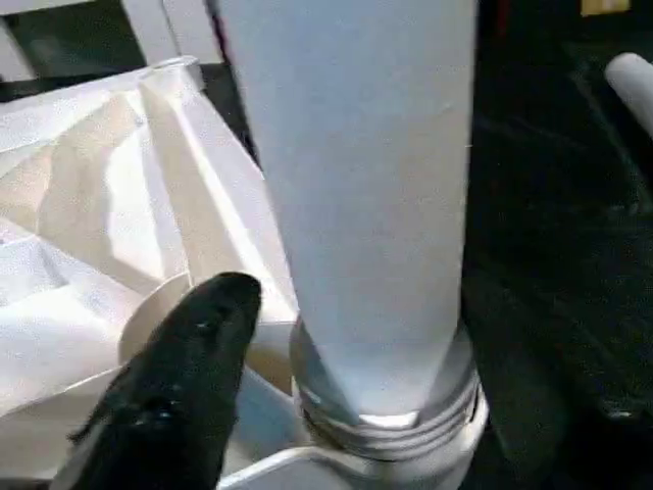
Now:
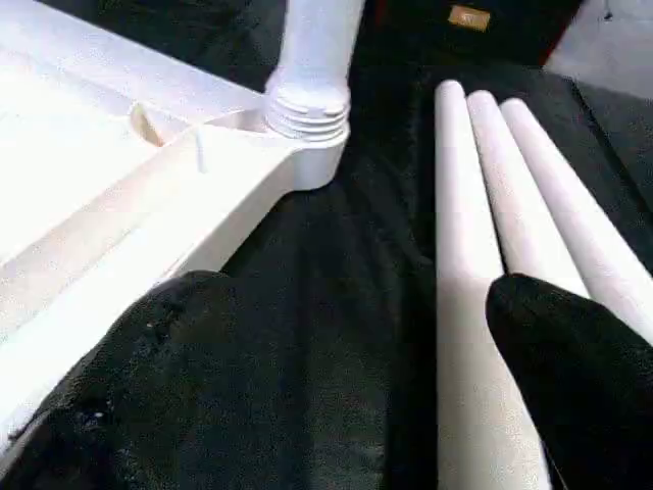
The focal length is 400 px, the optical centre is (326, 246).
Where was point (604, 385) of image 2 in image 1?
on the gripper
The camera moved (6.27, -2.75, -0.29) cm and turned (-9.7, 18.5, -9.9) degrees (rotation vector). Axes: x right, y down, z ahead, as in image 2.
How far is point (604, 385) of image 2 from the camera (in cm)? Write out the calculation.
In image 1: it moves with the camera, so can't triangulate
Depth ≈ 7.8 cm
